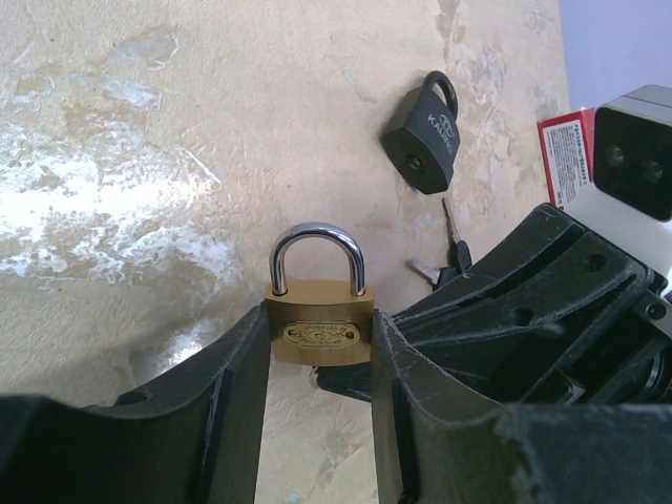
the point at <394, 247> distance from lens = 27.1 centimetres.
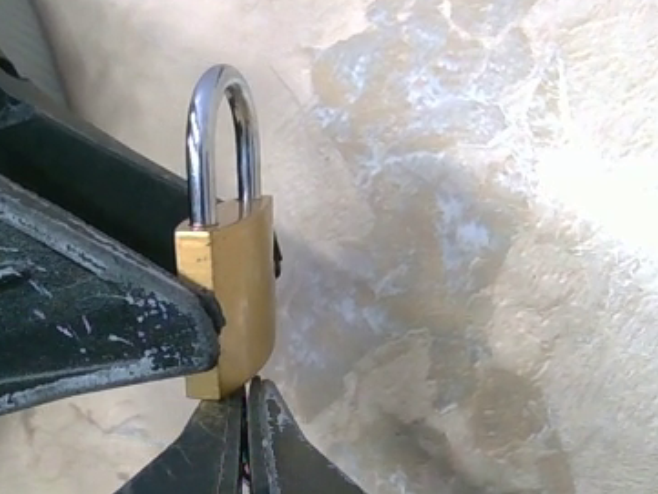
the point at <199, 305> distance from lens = 11.8 centimetres.
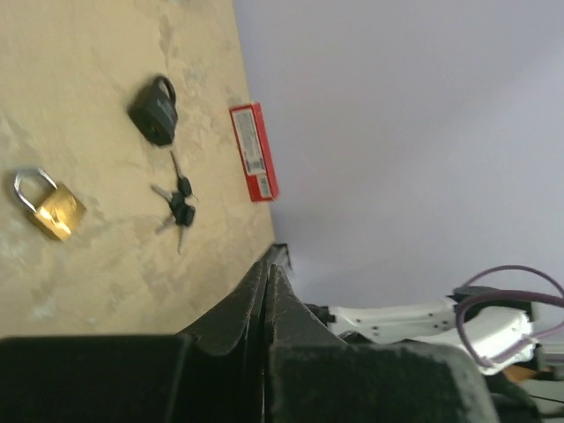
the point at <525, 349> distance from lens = 42.1 centimetres.
